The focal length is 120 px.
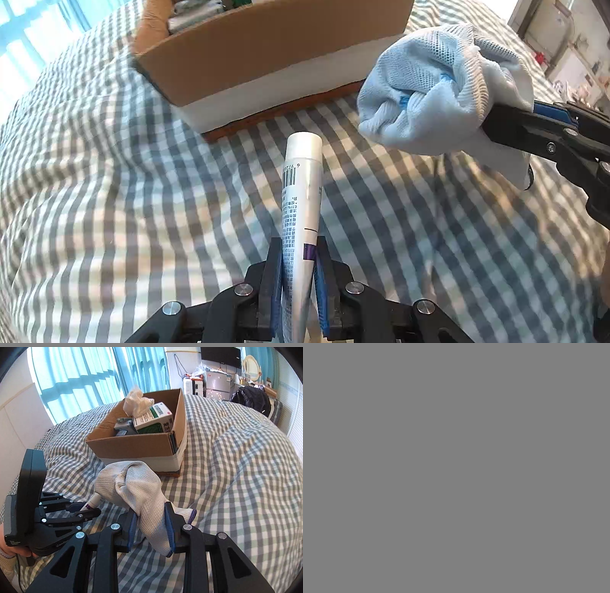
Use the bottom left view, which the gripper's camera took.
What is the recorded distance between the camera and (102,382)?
4.194 feet

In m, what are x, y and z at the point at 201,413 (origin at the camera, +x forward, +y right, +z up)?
(0.362, 0.180, 0.205)

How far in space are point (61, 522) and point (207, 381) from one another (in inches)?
77.69

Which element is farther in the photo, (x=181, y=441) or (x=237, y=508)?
(x=181, y=441)

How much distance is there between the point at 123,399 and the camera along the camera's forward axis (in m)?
0.323

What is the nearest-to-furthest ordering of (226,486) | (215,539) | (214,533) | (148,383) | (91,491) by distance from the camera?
(215,539) < (214,533) < (226,486) < (91,491) < (148,383)

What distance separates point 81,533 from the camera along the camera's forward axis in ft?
0.209

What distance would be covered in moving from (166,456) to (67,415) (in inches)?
50.54

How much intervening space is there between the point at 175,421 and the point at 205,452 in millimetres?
135

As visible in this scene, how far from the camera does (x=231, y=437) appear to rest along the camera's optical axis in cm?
26.7

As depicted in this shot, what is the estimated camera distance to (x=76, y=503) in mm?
173

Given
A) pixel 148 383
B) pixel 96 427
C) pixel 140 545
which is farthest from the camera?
pixel 148 383

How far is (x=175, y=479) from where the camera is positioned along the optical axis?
9.11 inches

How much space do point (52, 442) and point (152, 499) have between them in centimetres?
53.0

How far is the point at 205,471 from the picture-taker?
0.751 feet

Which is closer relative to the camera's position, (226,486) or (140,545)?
(140,545)

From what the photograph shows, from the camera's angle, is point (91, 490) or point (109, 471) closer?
point (109, 471)

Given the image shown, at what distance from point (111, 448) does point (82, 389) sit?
4.613 ft

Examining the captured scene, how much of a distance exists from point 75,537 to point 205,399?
0.624 m

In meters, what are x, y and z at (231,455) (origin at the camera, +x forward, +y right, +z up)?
(0.229, 0.185, 0.037)

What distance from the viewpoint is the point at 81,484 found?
27.8cm

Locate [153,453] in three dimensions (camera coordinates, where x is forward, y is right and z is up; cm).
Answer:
(18.7, 0.3, 2.7)

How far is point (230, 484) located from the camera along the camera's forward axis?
0.192 meters
